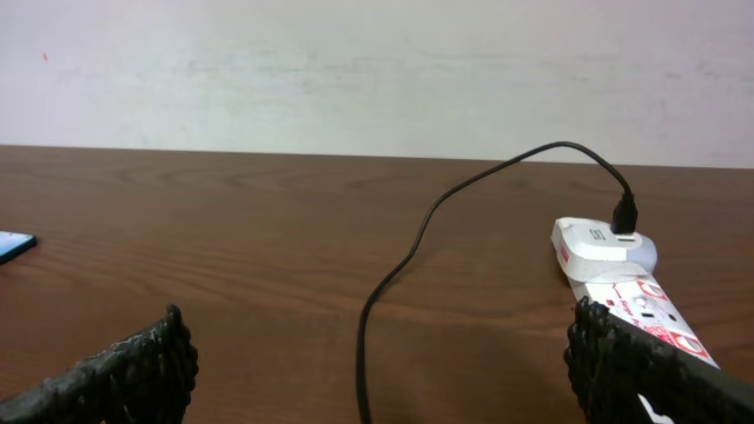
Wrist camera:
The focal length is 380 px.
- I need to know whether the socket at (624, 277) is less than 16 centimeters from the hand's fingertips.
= nope
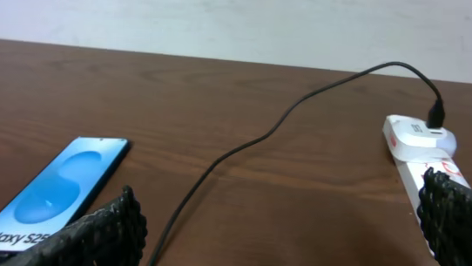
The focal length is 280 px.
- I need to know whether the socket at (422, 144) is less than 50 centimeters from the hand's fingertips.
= yep
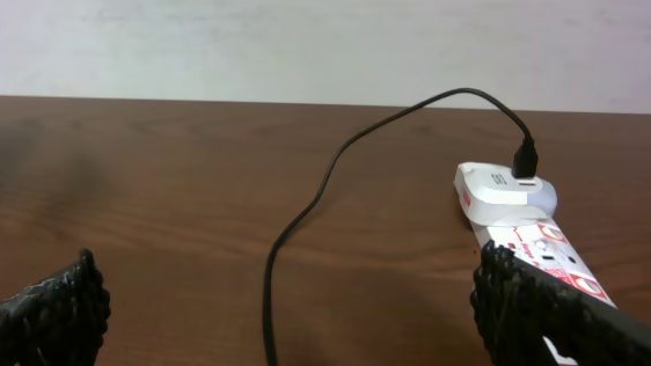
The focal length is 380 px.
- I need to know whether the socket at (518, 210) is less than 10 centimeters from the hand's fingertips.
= nope
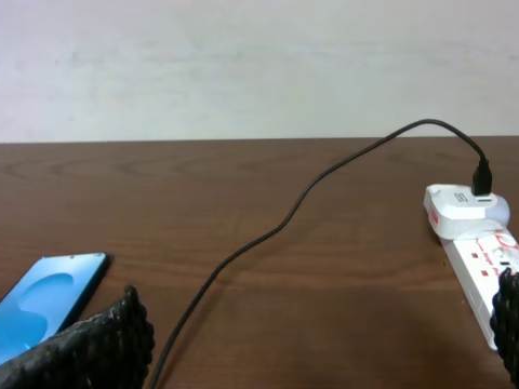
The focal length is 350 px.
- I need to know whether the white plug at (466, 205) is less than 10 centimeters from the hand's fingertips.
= nope
